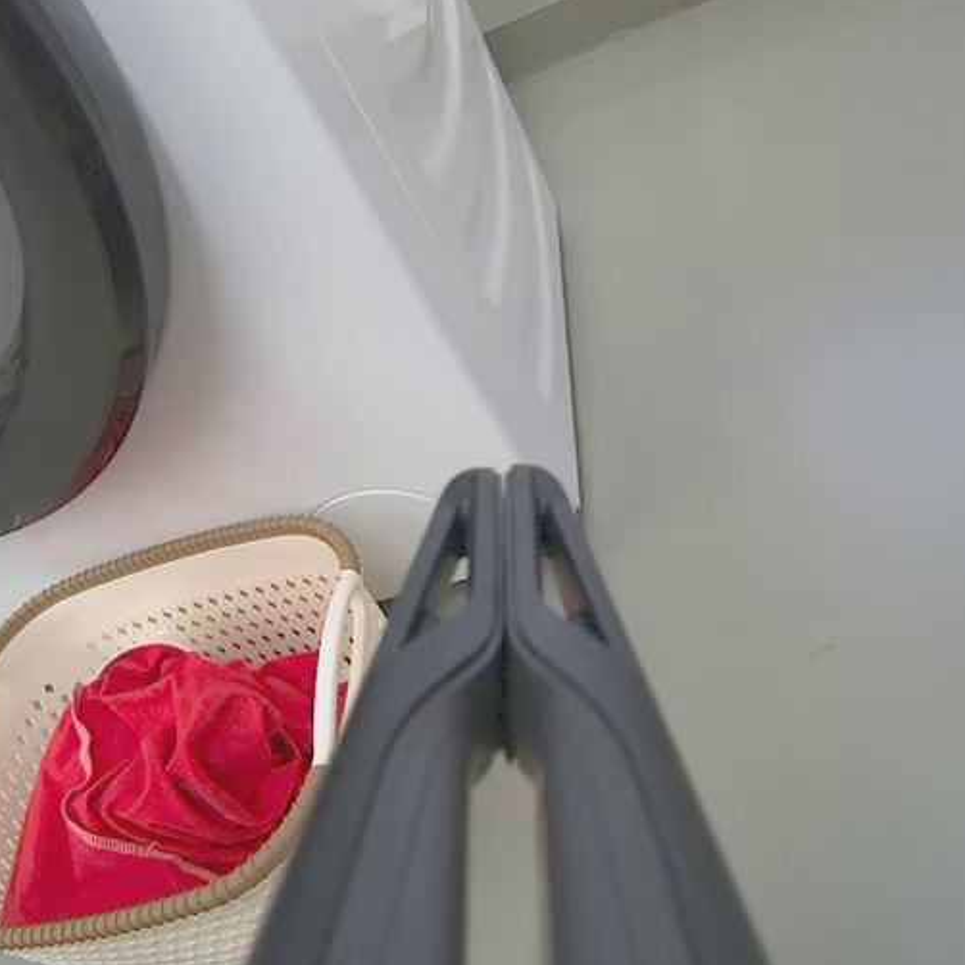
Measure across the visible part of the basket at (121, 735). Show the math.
Physical size ≈ 25.5 cm
Edge pixels: (33, 959), (201, 535)
Apparent size = sqrt((201 - 33)^2 + (959 - 535)^2) = 456 px
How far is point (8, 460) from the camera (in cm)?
52.4
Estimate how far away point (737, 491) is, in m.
0.66
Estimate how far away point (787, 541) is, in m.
0.62
